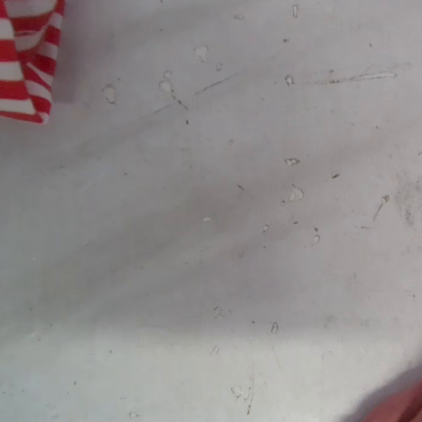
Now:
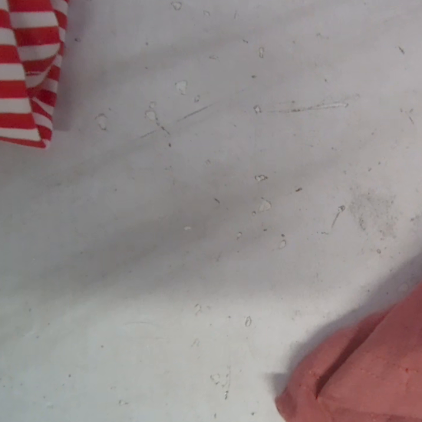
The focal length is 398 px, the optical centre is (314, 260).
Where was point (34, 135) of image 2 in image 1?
[28, 107]
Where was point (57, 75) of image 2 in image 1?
[56, 38]
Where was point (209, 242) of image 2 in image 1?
[231, 236]
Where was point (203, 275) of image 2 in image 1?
[224, 274]
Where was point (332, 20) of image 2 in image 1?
out of view
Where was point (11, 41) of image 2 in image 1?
out of view
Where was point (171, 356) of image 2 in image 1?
[187, 365]
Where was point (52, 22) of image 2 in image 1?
out of view
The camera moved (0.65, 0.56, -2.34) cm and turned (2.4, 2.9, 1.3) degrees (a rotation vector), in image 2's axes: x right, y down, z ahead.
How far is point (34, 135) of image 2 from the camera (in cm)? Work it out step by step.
Match in image 1: (28, 107)
Lens distortion: small, but non-square pixels can throw off triangulation
Depth by eye: about 13.5 cm
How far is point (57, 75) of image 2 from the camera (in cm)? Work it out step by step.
Match in image 1: (56, 38)
Lens distortion: small, but non-square pixels can throw off triangulation
Depth by eye: about 15.2 cm
